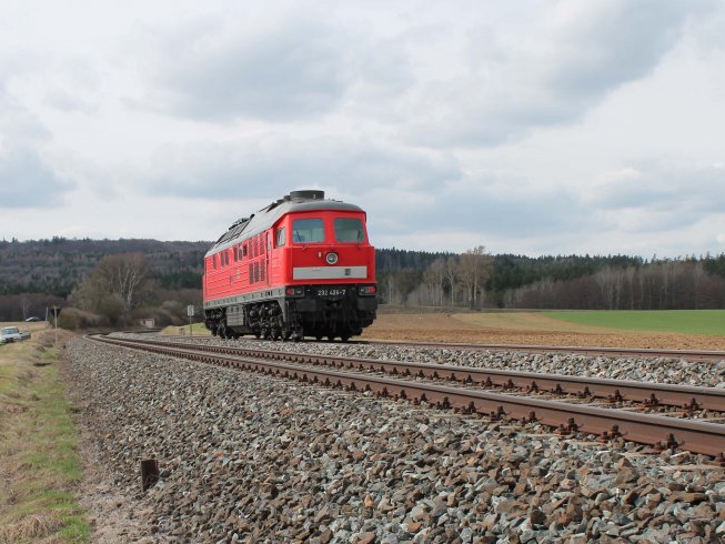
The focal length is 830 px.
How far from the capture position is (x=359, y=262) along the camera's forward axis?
2373 centimetres

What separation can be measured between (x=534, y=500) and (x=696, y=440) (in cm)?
171

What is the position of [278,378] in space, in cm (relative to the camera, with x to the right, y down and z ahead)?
(-143, 180, 1385)

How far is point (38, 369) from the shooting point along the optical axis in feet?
100

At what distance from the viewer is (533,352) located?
16.3 meters

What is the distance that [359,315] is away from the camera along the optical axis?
79.0 ft

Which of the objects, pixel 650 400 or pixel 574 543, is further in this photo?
pixel 650 400

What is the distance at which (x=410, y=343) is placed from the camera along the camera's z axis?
2241 centimetres

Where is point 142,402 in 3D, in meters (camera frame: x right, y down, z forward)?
(-4.14, 2.46, 15.22)

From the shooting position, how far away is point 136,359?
78.0 feet

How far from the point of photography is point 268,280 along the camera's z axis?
2471cm

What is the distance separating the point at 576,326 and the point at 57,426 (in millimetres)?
41286

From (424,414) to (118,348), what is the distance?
1028 inches

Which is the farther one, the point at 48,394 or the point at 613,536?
the point at 48,394

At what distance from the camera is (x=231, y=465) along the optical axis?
8.96 m

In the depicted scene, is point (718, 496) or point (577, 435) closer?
point (718, 496)

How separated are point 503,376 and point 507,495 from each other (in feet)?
19.7

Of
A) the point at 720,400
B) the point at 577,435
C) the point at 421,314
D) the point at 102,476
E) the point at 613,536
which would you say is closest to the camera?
the point at 613,536

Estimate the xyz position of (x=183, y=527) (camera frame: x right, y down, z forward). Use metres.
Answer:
(-1.74, 2.49, 7.84)

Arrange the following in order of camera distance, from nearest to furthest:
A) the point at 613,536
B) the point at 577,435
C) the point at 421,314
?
the point at 613,536 → the point at 577,435 → the point at 421,314

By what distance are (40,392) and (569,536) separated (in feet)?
66.1

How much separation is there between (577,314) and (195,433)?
59.2m

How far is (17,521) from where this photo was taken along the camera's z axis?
27.4ft
